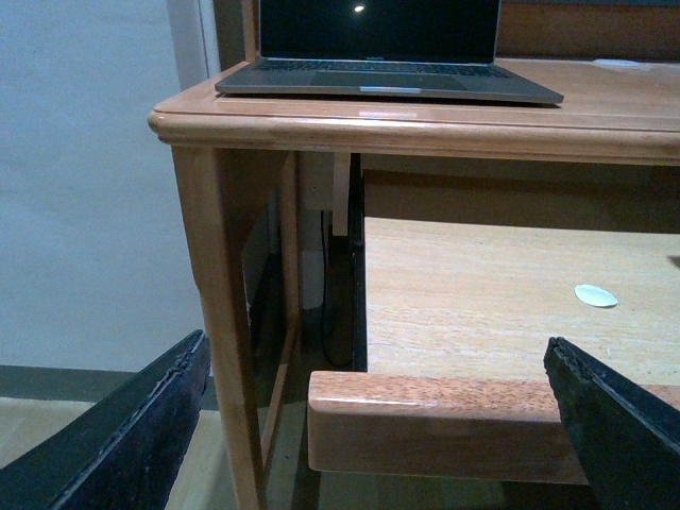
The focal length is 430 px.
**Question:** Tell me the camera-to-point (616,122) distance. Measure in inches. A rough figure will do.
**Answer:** 13

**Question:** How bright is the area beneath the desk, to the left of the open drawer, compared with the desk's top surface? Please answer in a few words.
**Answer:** Darker and in shadow.

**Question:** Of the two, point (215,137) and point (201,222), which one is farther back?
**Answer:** point (201,222)

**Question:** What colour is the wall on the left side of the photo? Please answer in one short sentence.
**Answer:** The wall is pale blue-grey.

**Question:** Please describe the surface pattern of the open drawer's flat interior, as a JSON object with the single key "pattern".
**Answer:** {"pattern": "fine speckled wood grain"}

